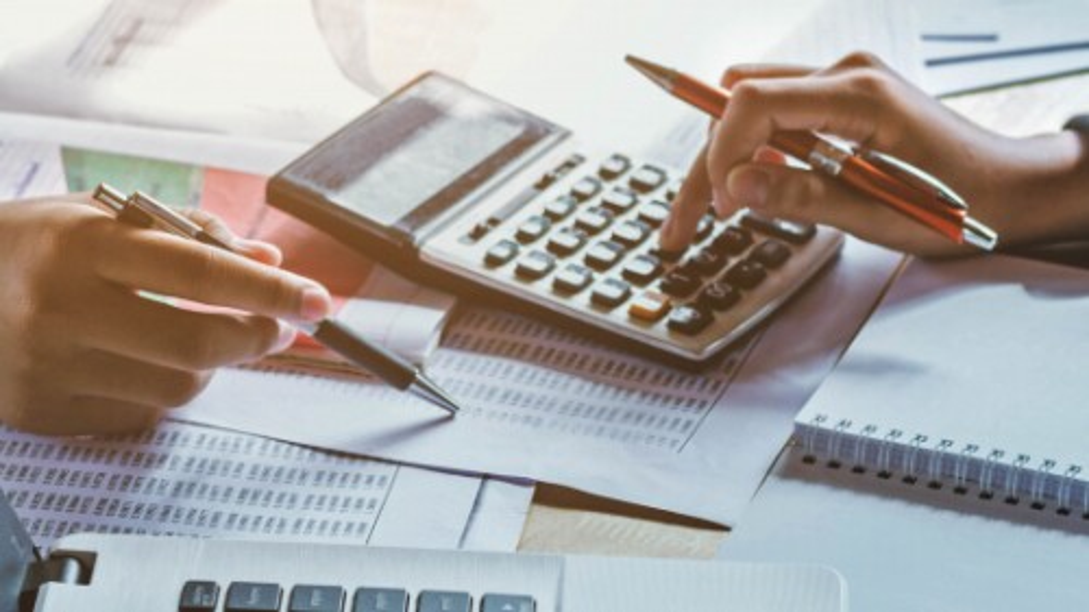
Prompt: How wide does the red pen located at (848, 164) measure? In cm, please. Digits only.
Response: 1.2

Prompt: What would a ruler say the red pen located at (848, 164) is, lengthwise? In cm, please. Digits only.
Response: 13.3

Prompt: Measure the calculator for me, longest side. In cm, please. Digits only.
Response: 16.8

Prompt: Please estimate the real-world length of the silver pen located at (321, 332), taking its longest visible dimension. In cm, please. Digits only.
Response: 12.9

